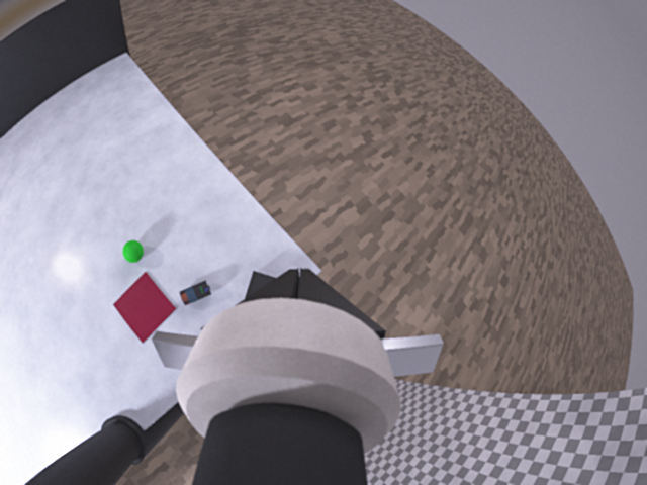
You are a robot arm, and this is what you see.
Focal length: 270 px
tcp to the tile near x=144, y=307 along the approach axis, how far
189 mm
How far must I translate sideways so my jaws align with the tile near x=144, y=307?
Left by 287 mm
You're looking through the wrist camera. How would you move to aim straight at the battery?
Left by 187 mm / down by 151 mm
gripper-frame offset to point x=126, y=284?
Left by 328 mm / down by 141 mm / forward by 208 mm
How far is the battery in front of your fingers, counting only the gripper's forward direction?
213 mm
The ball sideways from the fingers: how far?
Left by 300 mm
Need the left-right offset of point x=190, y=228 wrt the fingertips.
Left by 224 mm
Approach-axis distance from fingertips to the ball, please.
221 mm
